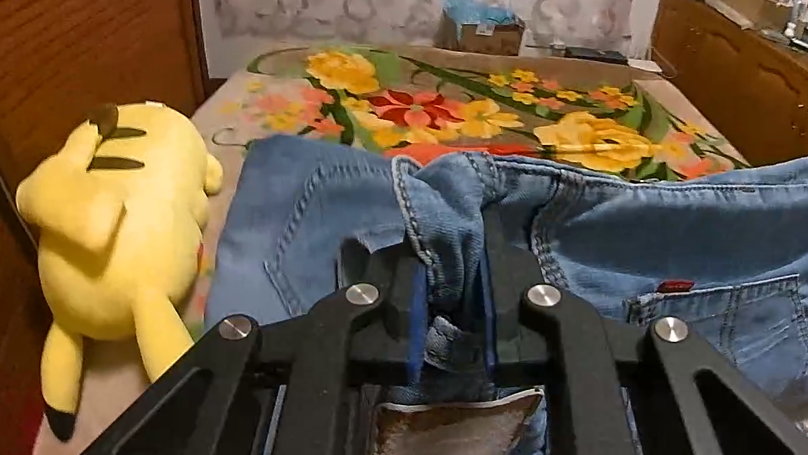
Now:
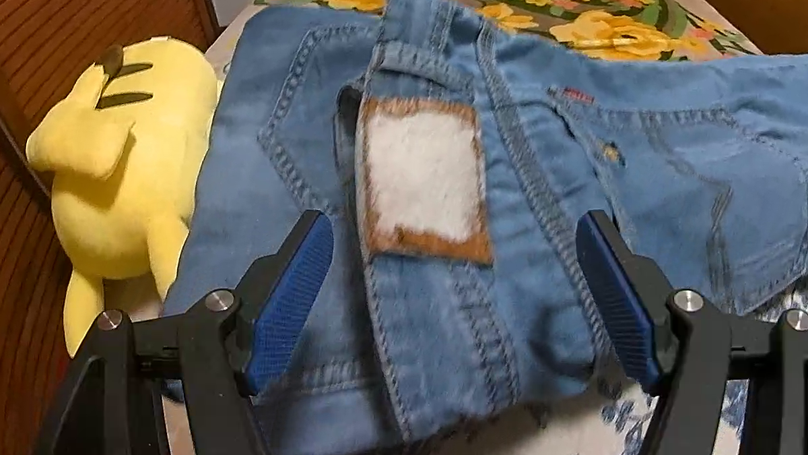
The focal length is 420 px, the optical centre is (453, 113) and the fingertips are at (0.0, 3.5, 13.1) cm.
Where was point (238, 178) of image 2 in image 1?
[244, 300]
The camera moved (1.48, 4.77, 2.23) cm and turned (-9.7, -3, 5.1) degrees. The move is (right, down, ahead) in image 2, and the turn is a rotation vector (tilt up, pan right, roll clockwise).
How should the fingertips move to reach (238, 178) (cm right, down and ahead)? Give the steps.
Match in image 1: (244, 300)
Lens distortion: too large to triangulate
Estimated depth: about 19.0 cm
Right of the camera: about -10.8 cm
Down from the camera: about 3.3 cm
Offset = (right, down, depth) - fingertips = (-10.8, 3.3, 19.0) - (0.0, 3.5, 13.1) = (-10.8, -0.2, 5.9) cm
Would closing now pinch that exact spot? no
